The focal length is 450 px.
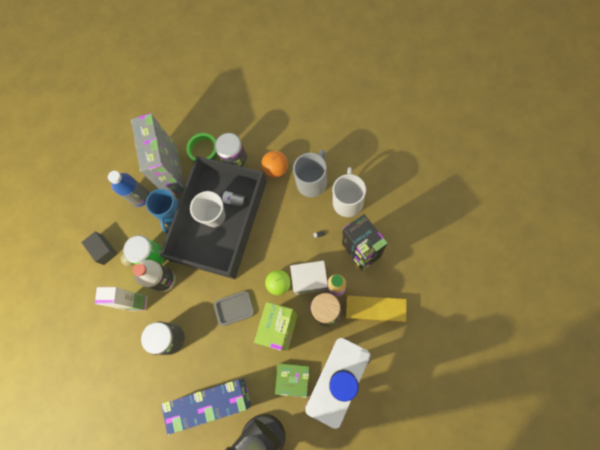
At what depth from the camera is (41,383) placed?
1215mm

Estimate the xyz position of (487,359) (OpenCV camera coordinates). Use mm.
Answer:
(477, 342, 1144)

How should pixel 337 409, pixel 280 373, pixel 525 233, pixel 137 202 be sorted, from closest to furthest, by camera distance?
pixel 337 409, pixel 280 373, pixel 525 233, pixel 137 202

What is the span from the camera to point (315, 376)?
3.823 ft

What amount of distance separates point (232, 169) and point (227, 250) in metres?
0.230

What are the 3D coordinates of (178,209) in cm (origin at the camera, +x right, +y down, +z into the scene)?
(-33.4, -4.2, 124.0)

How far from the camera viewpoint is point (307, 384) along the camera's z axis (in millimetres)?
1141

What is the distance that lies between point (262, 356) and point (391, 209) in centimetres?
53.6

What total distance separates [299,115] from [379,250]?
0.521 meters

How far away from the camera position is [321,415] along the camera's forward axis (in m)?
1.006

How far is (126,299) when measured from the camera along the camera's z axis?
1130 millimetres

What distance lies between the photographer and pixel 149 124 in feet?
3.879

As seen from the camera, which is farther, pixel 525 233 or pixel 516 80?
pixel 516 80

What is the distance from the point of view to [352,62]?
4.623 feet

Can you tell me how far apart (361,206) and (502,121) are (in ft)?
1.617

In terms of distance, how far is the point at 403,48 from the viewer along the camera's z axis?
1.409 meters

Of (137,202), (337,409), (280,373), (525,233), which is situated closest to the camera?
(337,409)

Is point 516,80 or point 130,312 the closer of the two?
point 130,312

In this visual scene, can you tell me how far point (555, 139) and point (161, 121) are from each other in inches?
46.12

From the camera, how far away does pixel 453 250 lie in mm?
1225

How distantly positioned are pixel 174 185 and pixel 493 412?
1.024 m

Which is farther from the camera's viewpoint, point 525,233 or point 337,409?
point 525,233

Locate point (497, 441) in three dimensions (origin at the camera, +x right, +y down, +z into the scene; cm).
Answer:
(47.9, 52.5, 109.2)
